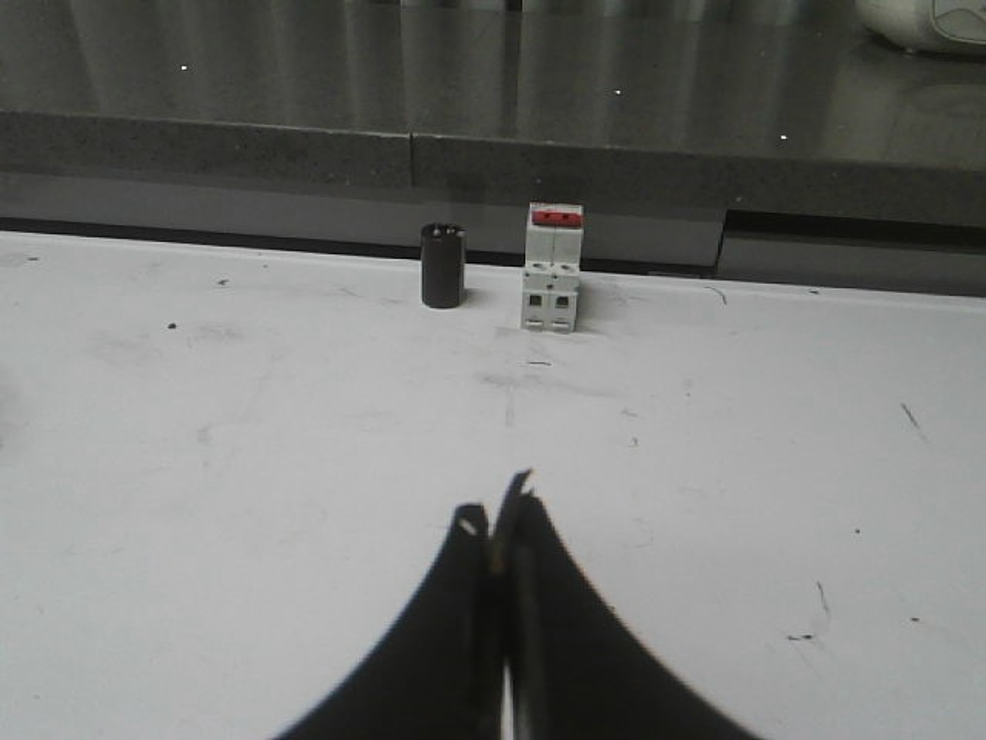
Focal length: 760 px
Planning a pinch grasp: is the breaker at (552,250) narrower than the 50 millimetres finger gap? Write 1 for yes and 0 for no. 1
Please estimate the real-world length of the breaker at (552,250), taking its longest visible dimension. 81 millimetres
